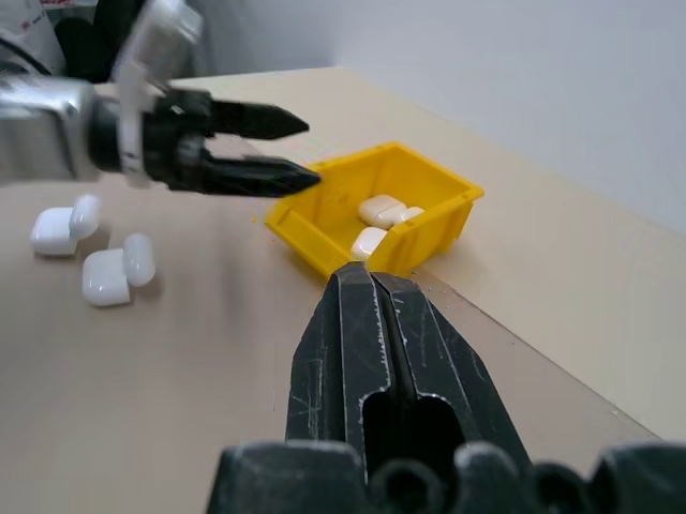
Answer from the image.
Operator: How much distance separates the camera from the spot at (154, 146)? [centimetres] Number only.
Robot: 26.2
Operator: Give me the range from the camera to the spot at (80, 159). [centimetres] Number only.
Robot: 26.8
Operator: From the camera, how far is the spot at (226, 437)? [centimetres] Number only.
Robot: 25.1
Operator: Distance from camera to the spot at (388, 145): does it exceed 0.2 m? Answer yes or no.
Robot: Yes
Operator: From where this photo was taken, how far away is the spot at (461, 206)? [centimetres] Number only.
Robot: 38.6
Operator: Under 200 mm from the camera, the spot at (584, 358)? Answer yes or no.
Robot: No
